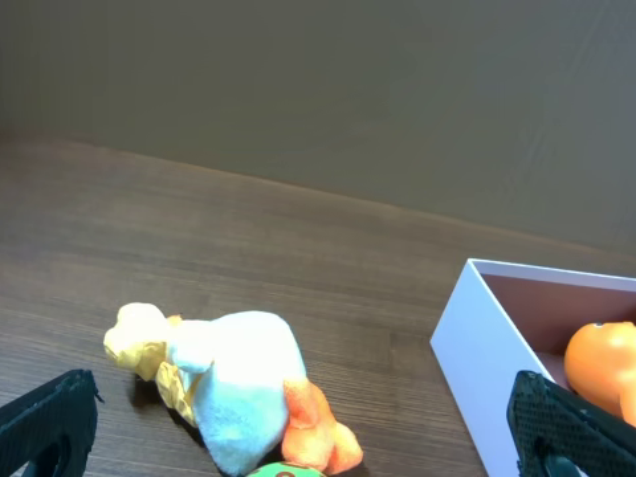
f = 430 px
Tell me the x, y and z of the duck as seen from the camera, in centimetres, with x forward, y left, z up.
Answer: (23.5, 4.0, -8.4)
